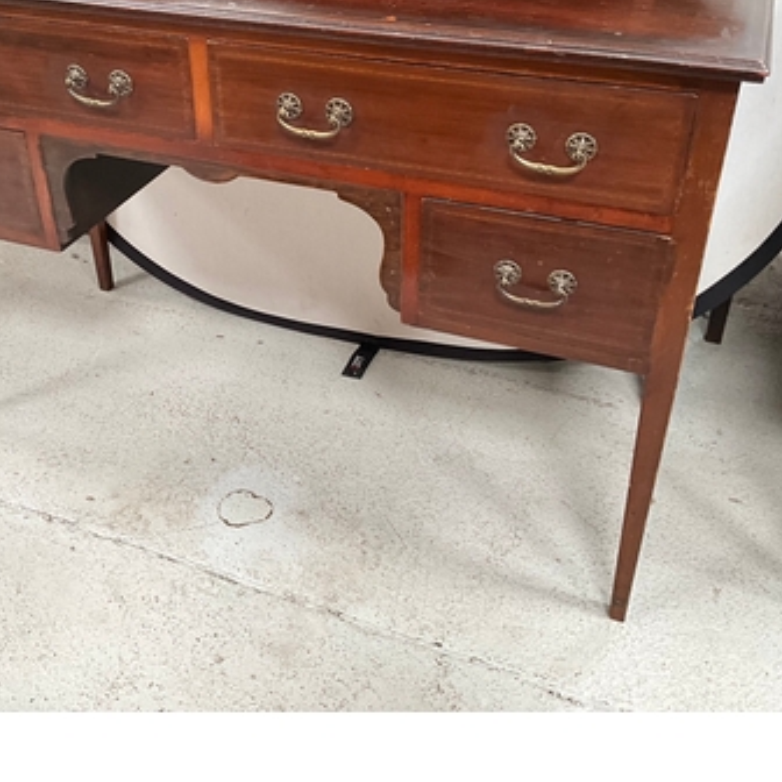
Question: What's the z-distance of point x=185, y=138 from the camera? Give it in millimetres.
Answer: approximately 1953 mm

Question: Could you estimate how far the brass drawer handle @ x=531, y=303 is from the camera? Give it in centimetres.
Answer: approximately 187.0 cm

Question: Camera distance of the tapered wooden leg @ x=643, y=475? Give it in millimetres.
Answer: approximately 1965 mm

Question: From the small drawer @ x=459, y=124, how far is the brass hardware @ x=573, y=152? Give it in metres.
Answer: approximately 0.133 m

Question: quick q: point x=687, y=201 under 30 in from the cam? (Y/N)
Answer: N

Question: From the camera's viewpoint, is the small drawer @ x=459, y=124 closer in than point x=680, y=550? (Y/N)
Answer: Y

